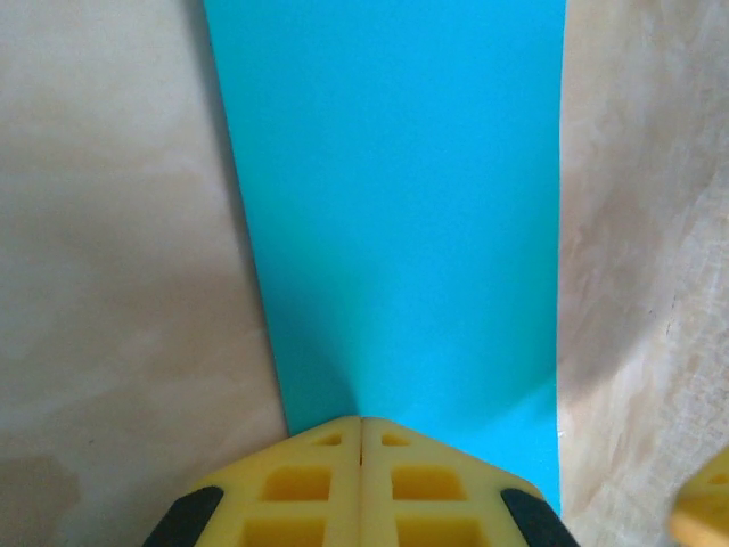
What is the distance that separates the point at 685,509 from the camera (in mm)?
123

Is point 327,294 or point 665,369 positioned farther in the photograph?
point 665,369

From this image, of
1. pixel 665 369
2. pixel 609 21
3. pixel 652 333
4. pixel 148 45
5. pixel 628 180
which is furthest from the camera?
pixel 665 369

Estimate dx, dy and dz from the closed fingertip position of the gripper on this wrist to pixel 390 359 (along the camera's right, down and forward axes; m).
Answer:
(0.006, -0.016, 0.004)

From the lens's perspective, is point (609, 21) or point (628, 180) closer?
point (609, 21)

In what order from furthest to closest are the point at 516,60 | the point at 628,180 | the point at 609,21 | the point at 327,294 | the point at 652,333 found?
the point at 652,333 > the point at 628,180 > the point at 609,21 > the point at 516,60 > the point at 327,294

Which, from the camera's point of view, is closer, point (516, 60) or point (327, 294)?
point (327, 294)

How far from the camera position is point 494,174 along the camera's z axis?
0.358 feet

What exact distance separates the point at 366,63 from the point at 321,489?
0.073 metres

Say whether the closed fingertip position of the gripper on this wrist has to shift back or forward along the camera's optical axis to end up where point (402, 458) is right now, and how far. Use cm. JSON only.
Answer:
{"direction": "back", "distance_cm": 2.1}

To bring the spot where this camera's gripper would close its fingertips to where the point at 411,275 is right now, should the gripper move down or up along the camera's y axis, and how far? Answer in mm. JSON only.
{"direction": "up", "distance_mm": 35}

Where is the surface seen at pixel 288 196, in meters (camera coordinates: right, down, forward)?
(-0.011, -0.013, 0.074)

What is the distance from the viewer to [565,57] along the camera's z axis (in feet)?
0.393

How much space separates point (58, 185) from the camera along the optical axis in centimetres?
5.4

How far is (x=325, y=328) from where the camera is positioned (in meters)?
0.084

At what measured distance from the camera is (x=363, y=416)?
0.095 meters

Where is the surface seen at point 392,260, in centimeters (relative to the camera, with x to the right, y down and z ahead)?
(0.7, -0.3, 9.3)

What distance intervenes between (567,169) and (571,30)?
3.7 cm

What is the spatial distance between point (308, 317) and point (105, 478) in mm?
39

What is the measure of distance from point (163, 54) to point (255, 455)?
62 mm

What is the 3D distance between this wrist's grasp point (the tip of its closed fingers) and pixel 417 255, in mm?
41

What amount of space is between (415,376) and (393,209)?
40mm

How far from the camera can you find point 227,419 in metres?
0.075

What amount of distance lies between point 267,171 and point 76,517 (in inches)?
2.26

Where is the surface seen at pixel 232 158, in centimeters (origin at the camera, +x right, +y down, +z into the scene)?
(-1.9, -1.8, 6.7)

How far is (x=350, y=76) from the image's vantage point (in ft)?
0.255

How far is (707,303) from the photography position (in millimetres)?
264
